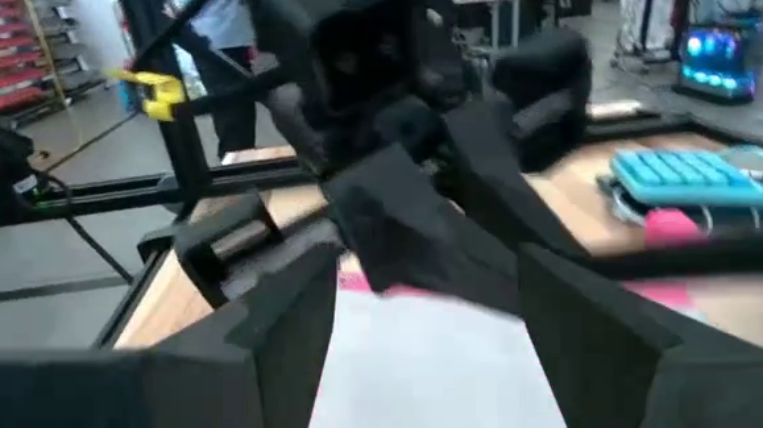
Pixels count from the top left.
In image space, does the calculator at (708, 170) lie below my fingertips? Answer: Nope.
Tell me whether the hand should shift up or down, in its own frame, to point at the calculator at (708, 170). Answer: Go down.
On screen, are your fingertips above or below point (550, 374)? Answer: In the photo, the fingertips are above point (550, 374).
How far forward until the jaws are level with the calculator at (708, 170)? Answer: 30.9 cm along the approach axis.
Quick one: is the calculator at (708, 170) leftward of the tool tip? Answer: nope
